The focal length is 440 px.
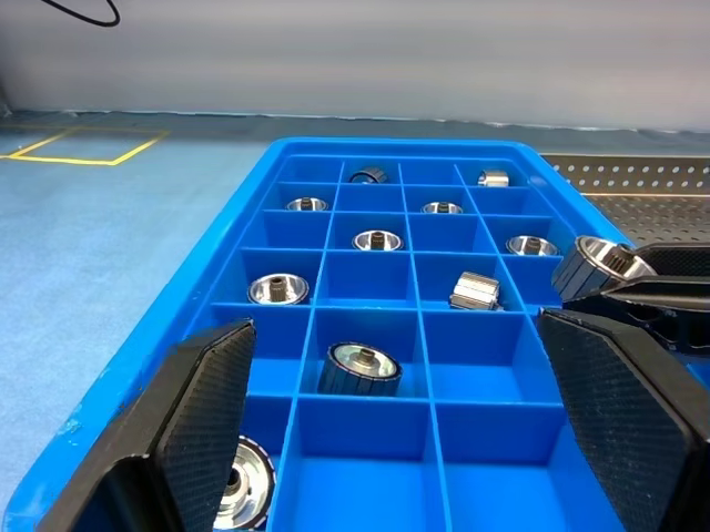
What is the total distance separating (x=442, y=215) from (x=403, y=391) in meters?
0.13

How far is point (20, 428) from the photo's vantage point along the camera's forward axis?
0.20 meters

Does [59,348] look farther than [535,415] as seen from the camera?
Yes

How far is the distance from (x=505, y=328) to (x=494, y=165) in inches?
7.95

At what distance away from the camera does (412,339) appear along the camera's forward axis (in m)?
0.21

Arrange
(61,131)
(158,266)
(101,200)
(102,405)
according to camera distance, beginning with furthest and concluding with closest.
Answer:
(61,131)
(101,200)
(158,266)
(102,405)

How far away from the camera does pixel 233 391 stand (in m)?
0.09

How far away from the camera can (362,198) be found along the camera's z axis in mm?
326

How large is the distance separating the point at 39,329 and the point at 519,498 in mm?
266

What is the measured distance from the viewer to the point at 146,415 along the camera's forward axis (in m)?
0.06

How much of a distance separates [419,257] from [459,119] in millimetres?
478

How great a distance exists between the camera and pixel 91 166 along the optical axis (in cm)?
47.8

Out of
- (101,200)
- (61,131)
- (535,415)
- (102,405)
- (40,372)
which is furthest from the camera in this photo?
(61,131)

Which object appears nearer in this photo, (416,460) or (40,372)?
(416,460)

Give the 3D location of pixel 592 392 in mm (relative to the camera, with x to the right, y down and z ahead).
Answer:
(44, 24, 82)

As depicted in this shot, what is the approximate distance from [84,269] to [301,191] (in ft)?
0.53

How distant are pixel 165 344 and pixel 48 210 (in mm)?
305

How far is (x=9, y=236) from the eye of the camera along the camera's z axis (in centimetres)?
33.6

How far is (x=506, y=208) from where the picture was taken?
1.075 ft

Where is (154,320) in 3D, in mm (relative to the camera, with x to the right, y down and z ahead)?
(-78, 21, 170)

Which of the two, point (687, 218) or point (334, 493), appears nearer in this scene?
point (334, 493)

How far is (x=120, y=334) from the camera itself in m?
0.25

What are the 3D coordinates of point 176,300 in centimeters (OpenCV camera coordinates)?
(-7.4, 1.4, 18.1)
